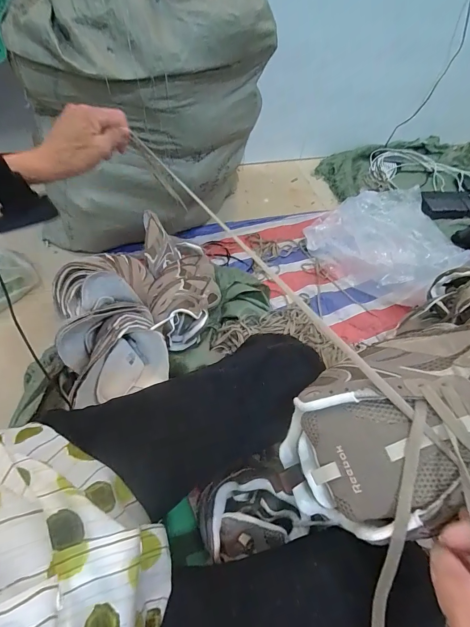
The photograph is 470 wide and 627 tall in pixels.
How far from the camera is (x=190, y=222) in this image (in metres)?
1.116

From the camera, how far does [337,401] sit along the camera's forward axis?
25.3 centimetres

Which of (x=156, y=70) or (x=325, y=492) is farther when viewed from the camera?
(x=156, y=70)

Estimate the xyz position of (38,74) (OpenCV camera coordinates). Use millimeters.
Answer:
(-436, -530, 727)

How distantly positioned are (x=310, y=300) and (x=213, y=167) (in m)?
0.488

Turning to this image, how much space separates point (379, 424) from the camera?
239mm

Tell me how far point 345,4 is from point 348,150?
51.6 cm

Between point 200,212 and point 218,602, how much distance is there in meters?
0.981

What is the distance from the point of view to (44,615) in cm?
22.0

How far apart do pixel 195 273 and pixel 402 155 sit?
1197 millimetres

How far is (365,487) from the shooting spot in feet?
0.780

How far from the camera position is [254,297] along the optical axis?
92.7cm

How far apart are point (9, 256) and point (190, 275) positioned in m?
0.527

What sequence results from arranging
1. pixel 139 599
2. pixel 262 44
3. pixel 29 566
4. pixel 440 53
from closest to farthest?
pixel 29 566
pixel 139 599
pixel 262 44
pixel 440 53

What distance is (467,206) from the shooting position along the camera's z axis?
50.74 inches

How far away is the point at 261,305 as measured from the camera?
93.2 centimetres

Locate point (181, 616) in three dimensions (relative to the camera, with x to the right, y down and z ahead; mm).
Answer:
(-51, 286, 321)

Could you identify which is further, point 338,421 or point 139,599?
point 139,599

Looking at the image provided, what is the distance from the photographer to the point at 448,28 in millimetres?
1149

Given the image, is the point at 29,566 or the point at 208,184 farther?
the point at 208,184

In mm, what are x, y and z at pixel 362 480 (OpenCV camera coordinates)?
(92, 120, 239)

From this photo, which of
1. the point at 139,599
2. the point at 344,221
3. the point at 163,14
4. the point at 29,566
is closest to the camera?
the point at 29,566

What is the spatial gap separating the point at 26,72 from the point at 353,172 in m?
1.173
